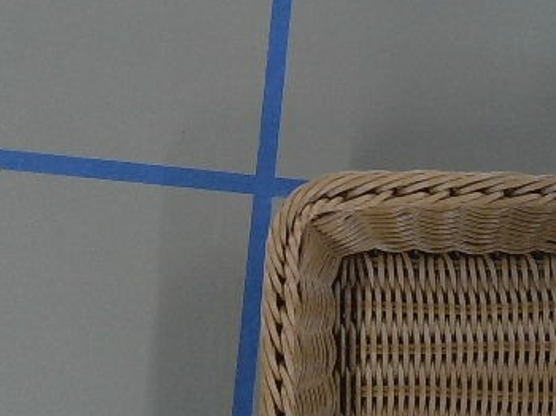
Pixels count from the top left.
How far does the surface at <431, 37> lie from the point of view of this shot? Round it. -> It's roughly 39 cm from the lens.
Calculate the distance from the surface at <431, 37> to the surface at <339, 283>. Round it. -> Somewhere around 14 cm.
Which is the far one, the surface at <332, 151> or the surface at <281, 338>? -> The surface at <332, 151> is the more distant one.
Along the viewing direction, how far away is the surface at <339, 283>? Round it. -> Roughly 37 cm.
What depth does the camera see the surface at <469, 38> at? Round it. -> Maybe 39 cm.
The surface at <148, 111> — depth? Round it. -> 38 cm, roughly.
